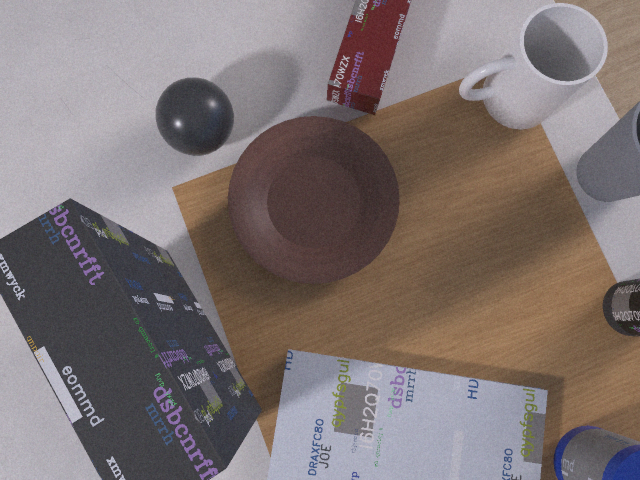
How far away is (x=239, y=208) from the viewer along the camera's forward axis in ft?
1.58

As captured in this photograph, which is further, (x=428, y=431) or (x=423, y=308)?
(x=423, y=308)

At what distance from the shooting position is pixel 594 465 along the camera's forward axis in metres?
0.41

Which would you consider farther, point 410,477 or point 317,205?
point 317,205

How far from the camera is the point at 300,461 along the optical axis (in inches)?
17.73

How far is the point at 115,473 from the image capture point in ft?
0.89

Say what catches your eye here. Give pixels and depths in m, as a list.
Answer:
- box (125,347): 0.280 m
- ball (194,116): 0.446 m

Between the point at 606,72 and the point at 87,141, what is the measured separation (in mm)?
1451

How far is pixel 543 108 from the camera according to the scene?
0.47 meters

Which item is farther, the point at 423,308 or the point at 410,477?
the point at 423,308

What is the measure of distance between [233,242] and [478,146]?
0.798ft

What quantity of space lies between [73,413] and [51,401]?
22.8 cm

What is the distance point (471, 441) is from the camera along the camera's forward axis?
0.46 meters

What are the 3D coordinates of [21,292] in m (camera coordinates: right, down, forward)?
(-0.154, 0.027, 0.284)

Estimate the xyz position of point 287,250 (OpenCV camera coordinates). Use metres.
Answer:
(-0.029, 0.009, 0.485)

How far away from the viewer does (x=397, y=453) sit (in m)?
0.45

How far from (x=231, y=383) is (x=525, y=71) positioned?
331 millimetres

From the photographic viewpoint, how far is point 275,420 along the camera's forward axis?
1.542 ft
